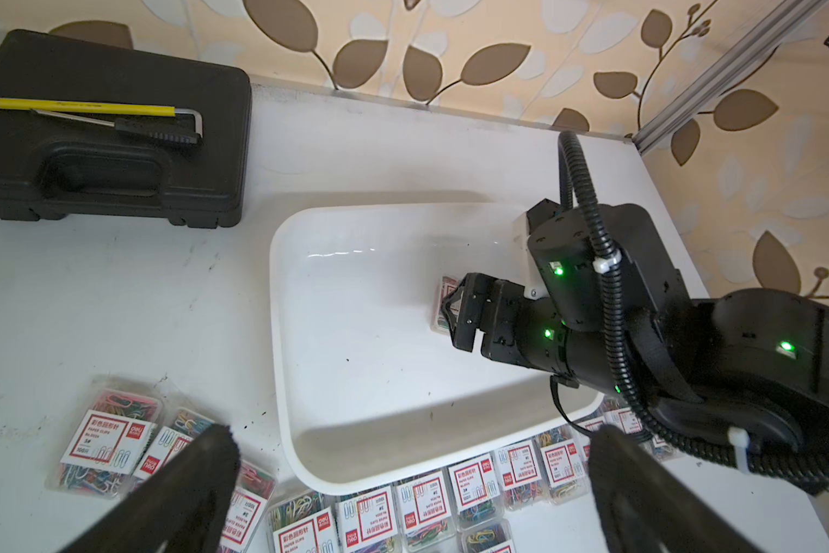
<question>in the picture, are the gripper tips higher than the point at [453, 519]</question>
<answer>yes</answer>
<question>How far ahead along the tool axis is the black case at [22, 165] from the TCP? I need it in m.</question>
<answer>0.252 metres</answer>
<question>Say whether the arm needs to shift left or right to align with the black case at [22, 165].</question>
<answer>left</answer>
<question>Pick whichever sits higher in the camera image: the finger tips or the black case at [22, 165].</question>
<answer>the black case at [22, 165]</answer>
